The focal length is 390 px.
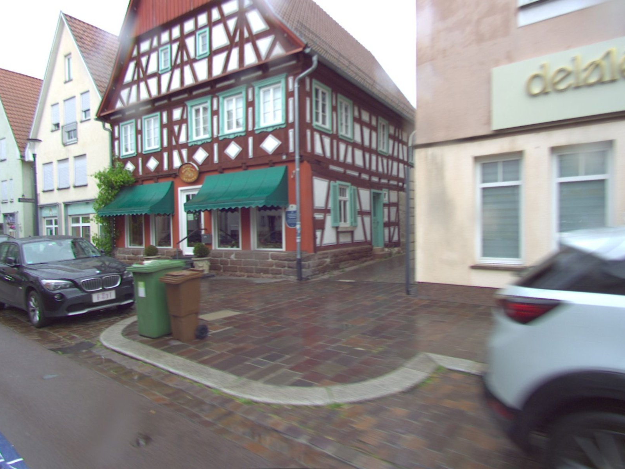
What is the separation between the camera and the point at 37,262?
23.0 feet

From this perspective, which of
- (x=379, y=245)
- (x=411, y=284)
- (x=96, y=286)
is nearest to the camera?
(x=96, y=286)

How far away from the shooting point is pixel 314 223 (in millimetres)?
10795

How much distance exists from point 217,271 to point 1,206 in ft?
73.6

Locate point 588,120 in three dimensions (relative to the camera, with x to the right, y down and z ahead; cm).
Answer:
(405, -162, 594)

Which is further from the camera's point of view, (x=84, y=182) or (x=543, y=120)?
(x=84, y=182)

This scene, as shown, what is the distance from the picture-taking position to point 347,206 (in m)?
12.8

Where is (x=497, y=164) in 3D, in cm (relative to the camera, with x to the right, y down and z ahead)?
(316, -116, 684)

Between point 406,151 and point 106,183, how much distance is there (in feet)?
41.7

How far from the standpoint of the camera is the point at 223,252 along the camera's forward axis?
1198 centimetres

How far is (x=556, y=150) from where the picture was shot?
629 centimetres

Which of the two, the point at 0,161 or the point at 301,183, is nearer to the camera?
the point at 301,183

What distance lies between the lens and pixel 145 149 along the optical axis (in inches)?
552

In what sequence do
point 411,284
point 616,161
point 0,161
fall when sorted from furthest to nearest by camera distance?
point 0,161 → point 411,284 → point 616,161

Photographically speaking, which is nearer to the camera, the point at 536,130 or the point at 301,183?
the point at 536,130

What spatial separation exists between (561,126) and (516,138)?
60 cm

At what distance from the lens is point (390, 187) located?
16122 millimetres

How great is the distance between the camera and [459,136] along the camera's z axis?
6954mm

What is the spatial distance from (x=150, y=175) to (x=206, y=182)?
302 cm

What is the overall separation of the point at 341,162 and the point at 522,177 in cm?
637

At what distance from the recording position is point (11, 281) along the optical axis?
6.96 meters

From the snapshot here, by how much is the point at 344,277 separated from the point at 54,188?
16520 millimetres

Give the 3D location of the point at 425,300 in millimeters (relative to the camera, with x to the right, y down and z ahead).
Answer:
(2490, 1409, 8738)
